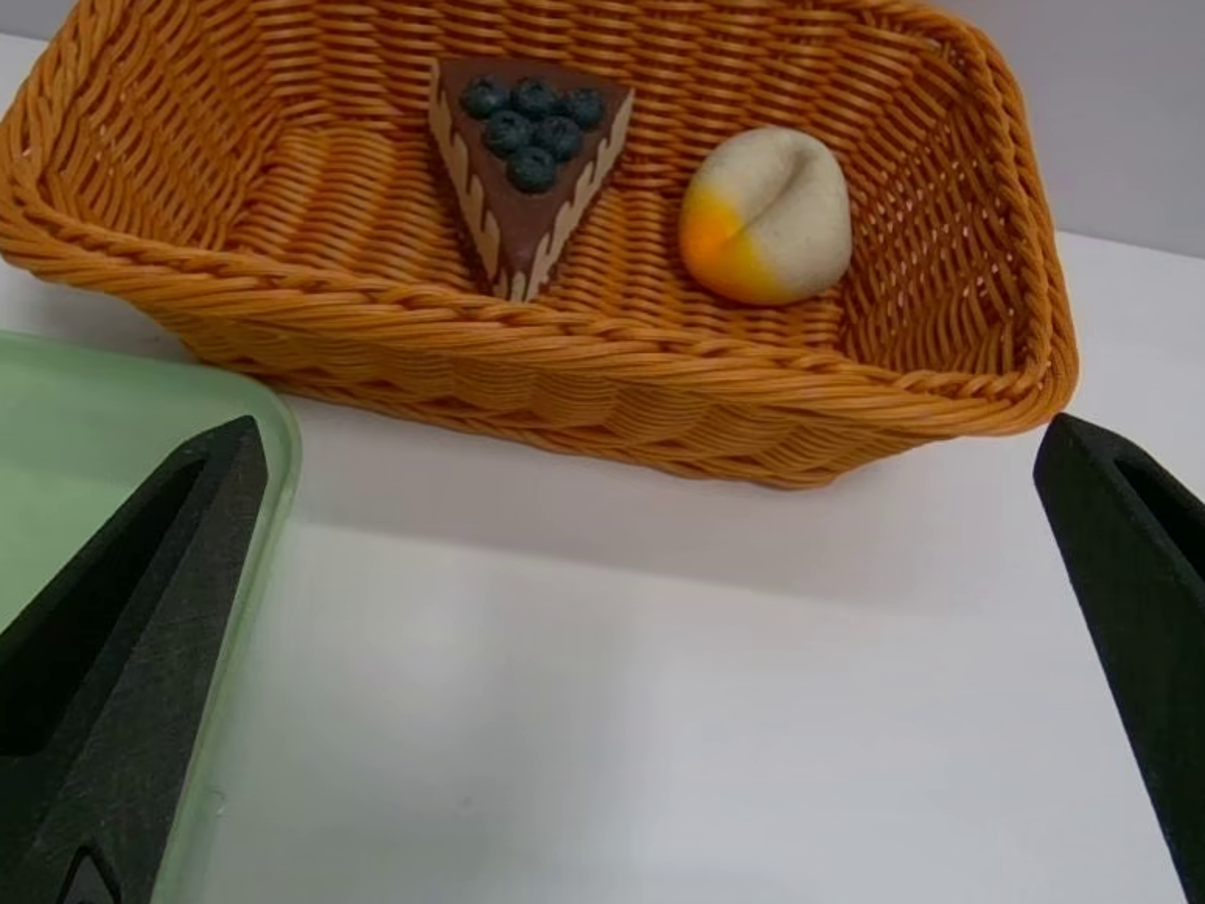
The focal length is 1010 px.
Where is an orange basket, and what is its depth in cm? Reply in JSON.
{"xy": [554, 363], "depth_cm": 25.4}
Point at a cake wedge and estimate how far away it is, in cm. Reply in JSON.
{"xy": [529, 159], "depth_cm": 32.7}
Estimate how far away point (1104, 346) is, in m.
0.409
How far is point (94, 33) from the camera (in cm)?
28.9
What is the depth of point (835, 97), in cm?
37.7
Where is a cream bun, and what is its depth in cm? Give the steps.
Location: (765, 215)
Edges: (765, 126), (765, 304)
Span in pixels = 304 − 126 = 178 px
True span ≈ 6.5 cm
Depth = focal length × true span ÷ span in pixels = 1010 × 6.5 ÷ 178 = 36.9 cm
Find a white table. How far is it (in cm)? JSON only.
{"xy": [646, 735], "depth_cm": 28.9}
